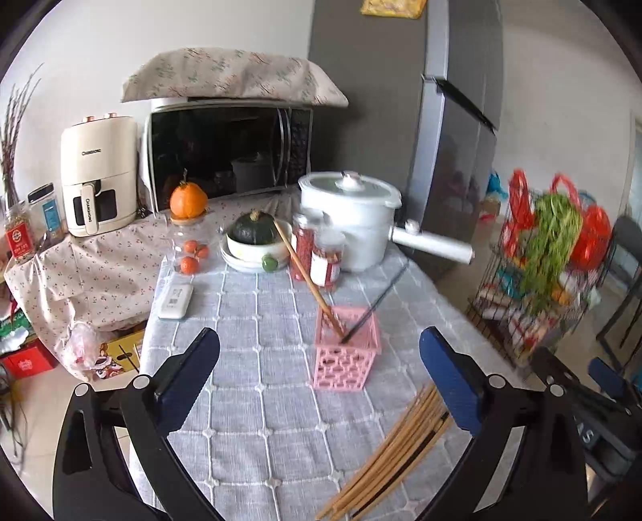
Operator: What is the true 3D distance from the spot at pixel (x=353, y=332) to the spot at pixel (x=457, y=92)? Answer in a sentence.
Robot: The distance of the spot at pixel (x=353, y=332) from the spot at pixel (x=457, y=92) is about 73.6 cm.
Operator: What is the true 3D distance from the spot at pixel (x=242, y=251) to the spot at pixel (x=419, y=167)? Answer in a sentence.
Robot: The distance of the spot at pixel (x=242, y=251) from the spot at pixel (x=419, y=167) is about 51.3 cm.
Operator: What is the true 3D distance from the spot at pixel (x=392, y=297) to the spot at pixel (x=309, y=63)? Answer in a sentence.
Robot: The distance of the spot at pixel (x=392, y=297) from the spot at pixel (x=309, y=63) is about 63.9 cm.
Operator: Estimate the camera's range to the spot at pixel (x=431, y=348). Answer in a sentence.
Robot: The camera's distance to the spot at pixel (x=431, y=348) comes out to 9.7 cm.
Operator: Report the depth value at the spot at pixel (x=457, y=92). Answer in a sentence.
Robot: The distance between the lens and the spot at pixel (x=457, y=92) is 52.4 cm.
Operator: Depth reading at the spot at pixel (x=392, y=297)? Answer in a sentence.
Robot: The camera's distance to the spot at pixel (x=392, y=297) comes out to 49.5 cm.
